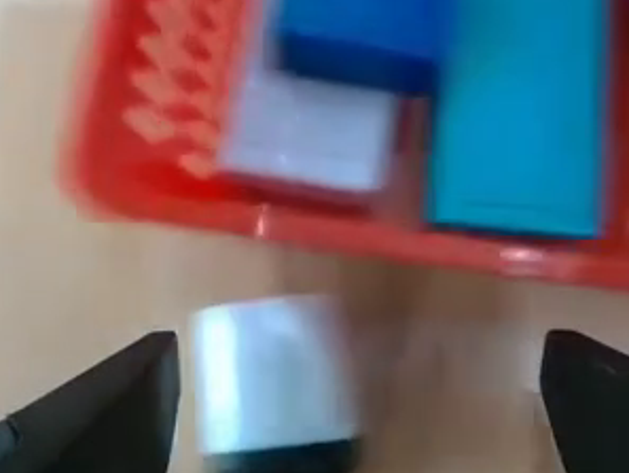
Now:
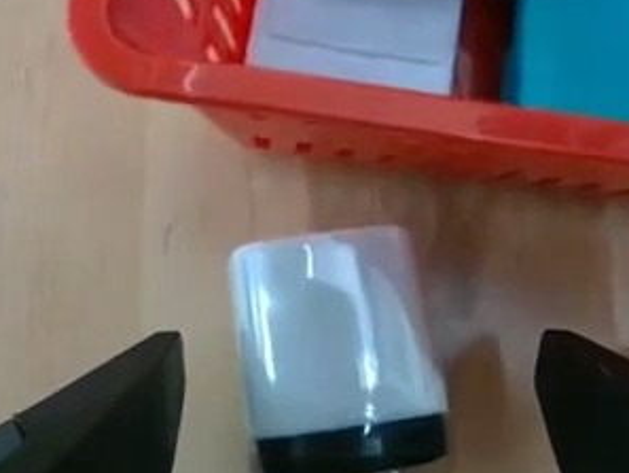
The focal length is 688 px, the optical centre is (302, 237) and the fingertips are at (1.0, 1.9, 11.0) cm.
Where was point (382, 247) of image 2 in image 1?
[319, 310]
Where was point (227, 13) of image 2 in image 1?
[199, 122]
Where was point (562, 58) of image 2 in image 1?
[468, 156]
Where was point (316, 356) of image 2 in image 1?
[260, 393]
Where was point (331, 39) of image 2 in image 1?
[283, 144]
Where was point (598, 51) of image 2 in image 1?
[498, 151]
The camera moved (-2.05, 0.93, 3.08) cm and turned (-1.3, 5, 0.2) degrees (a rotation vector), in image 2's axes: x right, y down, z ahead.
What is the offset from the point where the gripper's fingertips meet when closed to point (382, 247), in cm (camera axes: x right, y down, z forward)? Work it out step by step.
Match in image 1: (319, 310)
Lens distortion: small
Without the rotation = (319, 310) rotated by (1.3, -5, -0.2) degrees = (259, 294)
Shift in x = 259 - 382 = -123 px
Pixels from centre = 259 - 302 = -43 px
Depth = (focal length * move right - pixels from centre * move ahead) / shift = (688 * (-2.05) - (-43) * 3.08) / (-123) = (-1410.4 - (-132.44)) / (-123) = -1277.96 / (-123) = 10.4 cm
Right of the camera = (x - centre x) * depth / focal length = (382 - 302) * 10.4 / 688 = 1.2 cm
Down from the camera = (y - centre y) * depth / focal length = (247 - 237) * 10.4 / 688 = 0.2 cm
Offset = (right, down, depth) - fingertips = (1.2, 0.2, 10.4) - (1.0, 1.9, 11.0) = (0.2, -1.7, -0.6) cm
If I closed now, would that point be between the fingertips? no
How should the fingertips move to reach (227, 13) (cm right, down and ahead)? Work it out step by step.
Match in image 1: (199, 122)
Lens distortion: small
Without the rotation = (199, 122) rotated by (1.3, -5, -0.2) degrees = (136, 104)
Shift in x = 136 - 227 = -91 px
Pixels from centre = 136 - 302 = -166 px
Depth = (focal length * move right - pixels from centre * move ahead) / shift = (688 * (-2.05) - (-166) * 3.08) / (-91) = (-1410.4 - (-511.28)) / (-91) = -899.12 / (-91) = 9.9 cm
Right of the camera = (x - centre x) * depth / focal length = (227 - 302) * 9.9 / 688 = -1.1 cm
Down from the camera = (y - centre y) * depth / focal length = (13 - 237) * 9.9 / 688 = -3.2 cm
Offset = (right, down, depth) - fingertips = (-1.1, -3.2, 9.9) - (1.0, 1.9, 11.0) = (-2.1, -5.1, -1.1) cm
If I closed now, would that point be between the fingertips? no
